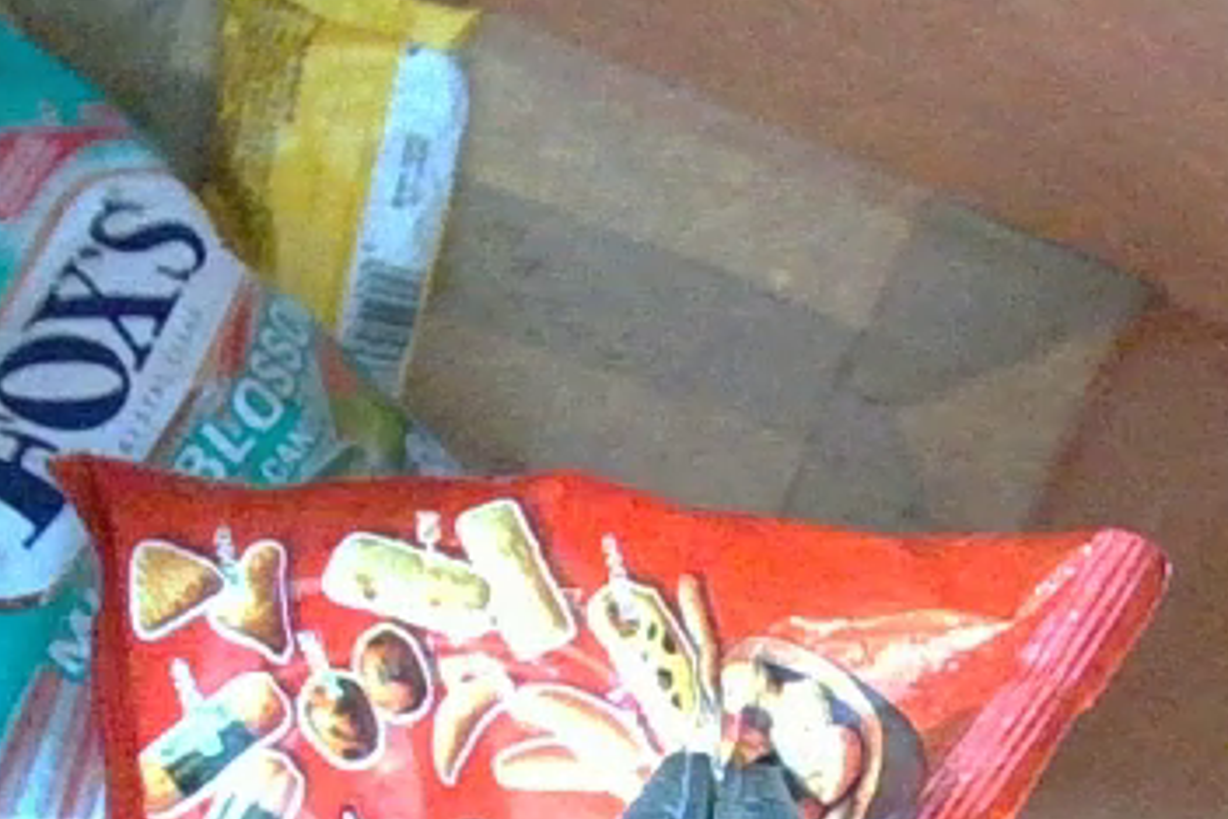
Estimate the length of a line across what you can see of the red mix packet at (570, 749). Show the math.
Real size ~ 11.6 cm
Edges: (104, 733), (1044, 767)
Apparent size = sqrt((1044 - 104)**2 + (767 - 733)**2) = 941 px
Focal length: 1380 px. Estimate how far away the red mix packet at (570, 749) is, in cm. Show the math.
Depth = focal length * real size / apparent size = 1380 * 11.6 / 941 = 17.0 cm
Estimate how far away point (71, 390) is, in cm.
21.5
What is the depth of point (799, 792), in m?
0.142
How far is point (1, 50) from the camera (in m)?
0.228
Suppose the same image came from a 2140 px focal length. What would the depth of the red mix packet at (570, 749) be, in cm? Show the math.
Depth = focal length * real size / apparent size = 2140 * 11.6 / 941 = 26.4 cm
